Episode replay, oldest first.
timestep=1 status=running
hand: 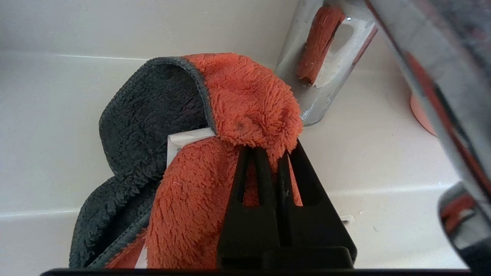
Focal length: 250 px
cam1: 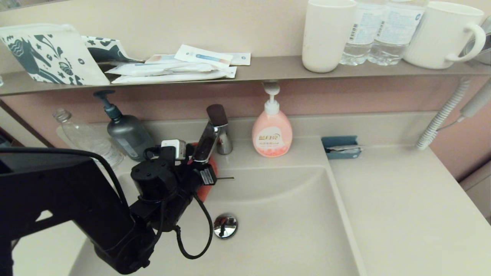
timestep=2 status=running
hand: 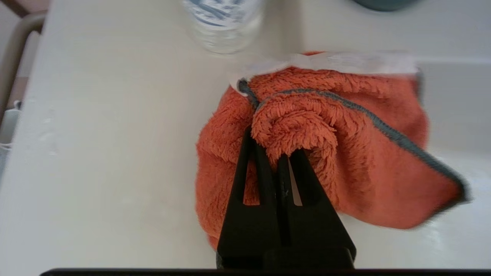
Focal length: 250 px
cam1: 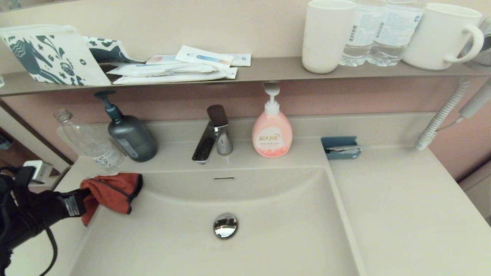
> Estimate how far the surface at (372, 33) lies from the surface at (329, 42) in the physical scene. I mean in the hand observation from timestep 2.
Around 0.03m, point to point.
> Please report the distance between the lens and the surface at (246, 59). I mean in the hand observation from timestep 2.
It's roughly 0.23m from the lens.
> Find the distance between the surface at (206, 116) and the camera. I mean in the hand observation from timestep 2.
Depth: 0.21m.
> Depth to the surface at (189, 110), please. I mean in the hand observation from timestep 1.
0.15m from the camera.
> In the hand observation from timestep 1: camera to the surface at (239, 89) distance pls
It's roughly 0.13m from the lens.
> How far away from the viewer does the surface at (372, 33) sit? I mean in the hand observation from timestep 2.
0.18m from the camera.
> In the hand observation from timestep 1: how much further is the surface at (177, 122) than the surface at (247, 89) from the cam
0.02m, approximately.
